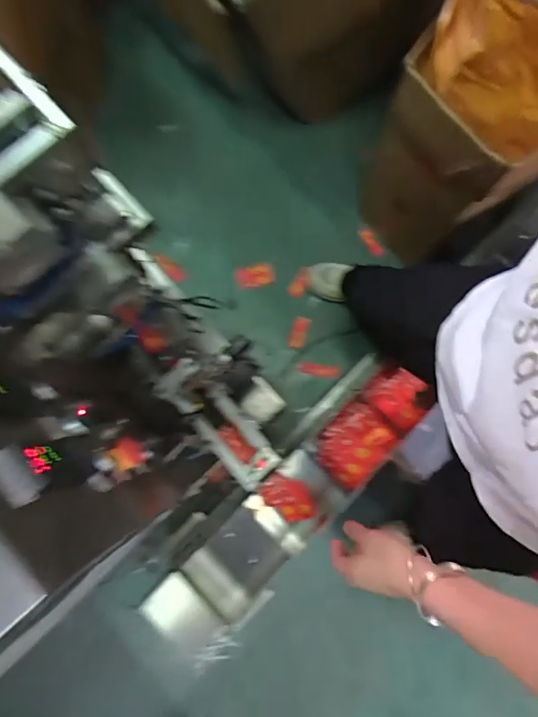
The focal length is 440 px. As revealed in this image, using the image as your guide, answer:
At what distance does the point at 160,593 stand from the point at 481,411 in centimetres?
76.8

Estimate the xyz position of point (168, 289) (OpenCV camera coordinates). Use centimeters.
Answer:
(-25.3, -18.0, 113.7)

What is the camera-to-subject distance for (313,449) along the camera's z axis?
88.4 cm

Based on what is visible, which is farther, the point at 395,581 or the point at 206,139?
the point at 206,139

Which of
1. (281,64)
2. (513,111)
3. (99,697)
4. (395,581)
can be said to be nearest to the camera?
(395,581)

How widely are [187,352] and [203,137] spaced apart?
0.682 m

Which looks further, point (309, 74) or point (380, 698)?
point (380, 698)

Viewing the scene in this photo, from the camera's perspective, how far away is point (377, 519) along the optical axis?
3.872 feet

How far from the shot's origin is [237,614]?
879mm

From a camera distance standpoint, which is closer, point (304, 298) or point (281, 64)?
point (281, 64)

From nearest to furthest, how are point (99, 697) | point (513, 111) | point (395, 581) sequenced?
point (395, 581)
point (513, 111)
point (99, 697)

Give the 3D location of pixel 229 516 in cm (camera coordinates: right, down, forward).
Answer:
(-7.5, 31.0, 90.1)

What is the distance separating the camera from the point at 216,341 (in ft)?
3.675

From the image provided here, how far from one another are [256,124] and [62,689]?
148.9 centimetres

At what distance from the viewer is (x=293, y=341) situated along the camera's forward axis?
1272 millimetres

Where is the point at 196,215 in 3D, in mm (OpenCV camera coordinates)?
(-214, -435, 1319)

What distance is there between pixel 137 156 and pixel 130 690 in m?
1.358

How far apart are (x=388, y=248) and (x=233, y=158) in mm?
516

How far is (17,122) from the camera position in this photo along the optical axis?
17.71 inches

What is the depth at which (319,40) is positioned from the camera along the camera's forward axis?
3.139 feet

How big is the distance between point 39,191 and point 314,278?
0.858 metres

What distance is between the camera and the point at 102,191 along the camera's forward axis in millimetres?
697

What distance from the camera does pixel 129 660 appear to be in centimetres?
115.9
